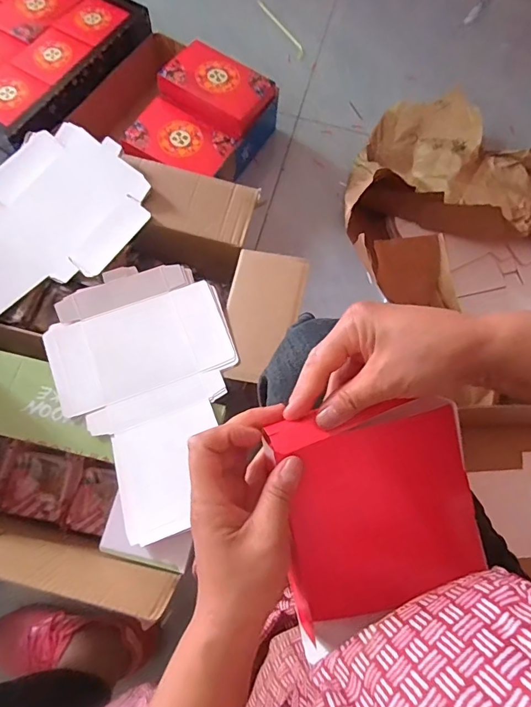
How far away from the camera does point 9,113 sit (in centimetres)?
85.9

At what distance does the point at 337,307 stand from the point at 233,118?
0.42 metres

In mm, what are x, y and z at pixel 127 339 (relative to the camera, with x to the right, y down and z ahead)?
(-191, -20, 612)

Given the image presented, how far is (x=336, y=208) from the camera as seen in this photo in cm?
96.0

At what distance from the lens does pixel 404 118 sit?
1021mm

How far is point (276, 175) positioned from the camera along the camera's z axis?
0.97 meters

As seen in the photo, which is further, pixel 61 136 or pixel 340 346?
pixel 61 136

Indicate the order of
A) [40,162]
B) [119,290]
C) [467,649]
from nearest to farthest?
[467,649] → [119,290] → [40,162]

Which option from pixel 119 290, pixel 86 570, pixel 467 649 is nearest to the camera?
pixel 467 649

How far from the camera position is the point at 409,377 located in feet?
0.84

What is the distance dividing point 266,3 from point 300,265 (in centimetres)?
97.1

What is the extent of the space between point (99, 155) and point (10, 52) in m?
0.50

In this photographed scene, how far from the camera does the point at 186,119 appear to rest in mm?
887

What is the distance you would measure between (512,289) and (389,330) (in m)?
0.75

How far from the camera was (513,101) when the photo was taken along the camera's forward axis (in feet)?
3.62

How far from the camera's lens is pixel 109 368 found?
59.5cm

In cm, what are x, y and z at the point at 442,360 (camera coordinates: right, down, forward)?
(10.3, 0.4, 25.4)

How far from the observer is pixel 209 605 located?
0.25 meters

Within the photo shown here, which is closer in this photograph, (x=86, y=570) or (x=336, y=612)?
(x=336, y=612)

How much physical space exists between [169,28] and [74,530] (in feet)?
4.20

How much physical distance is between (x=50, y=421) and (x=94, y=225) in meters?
0.30

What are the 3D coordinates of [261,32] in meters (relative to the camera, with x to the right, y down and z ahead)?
(-0.011, -0.849, 1.161)
